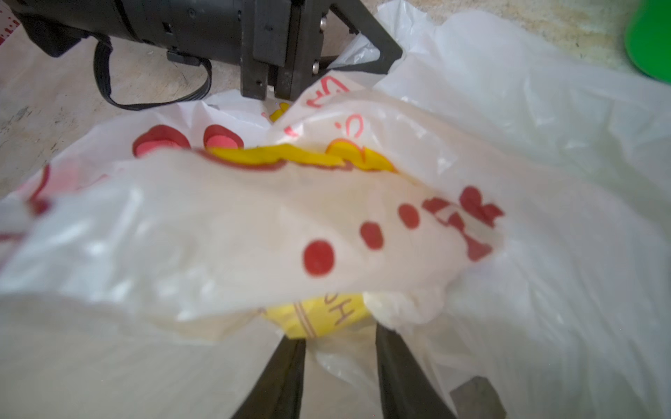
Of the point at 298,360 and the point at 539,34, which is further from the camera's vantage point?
the point at 539,34

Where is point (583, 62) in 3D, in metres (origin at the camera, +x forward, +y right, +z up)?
(0.154, 0.163, 0.089)

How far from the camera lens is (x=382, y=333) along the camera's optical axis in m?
0.08

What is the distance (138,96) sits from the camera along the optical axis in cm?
25.4

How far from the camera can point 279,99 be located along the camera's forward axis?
0.15m

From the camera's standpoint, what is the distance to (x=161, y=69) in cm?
26.1

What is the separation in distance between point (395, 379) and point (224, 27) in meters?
0.17

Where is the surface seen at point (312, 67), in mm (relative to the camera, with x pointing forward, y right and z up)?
(131, -13, 72)

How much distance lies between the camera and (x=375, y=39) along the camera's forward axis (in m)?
0.14

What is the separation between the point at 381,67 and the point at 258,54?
0.250 ft

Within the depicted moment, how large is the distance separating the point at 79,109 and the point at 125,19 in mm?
237

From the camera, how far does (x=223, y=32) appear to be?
12.6cm

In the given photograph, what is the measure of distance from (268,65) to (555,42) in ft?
0.67

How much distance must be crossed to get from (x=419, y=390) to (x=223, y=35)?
168 mm

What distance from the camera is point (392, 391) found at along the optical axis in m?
0.07

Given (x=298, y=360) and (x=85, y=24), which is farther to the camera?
(x=85, y=24)

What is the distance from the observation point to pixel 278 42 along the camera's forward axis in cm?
11.6

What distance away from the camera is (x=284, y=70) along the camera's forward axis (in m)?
0.13

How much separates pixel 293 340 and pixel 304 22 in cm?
13.3

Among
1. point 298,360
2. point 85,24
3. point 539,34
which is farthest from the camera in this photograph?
point 539,34

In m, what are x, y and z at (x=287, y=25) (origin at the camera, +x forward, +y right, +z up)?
(0.113, -0.024, 0.081)

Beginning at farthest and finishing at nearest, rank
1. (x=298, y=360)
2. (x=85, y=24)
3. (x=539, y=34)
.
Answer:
(x=539, y=34) → (x=85, y=24) → (x=298, y=360)
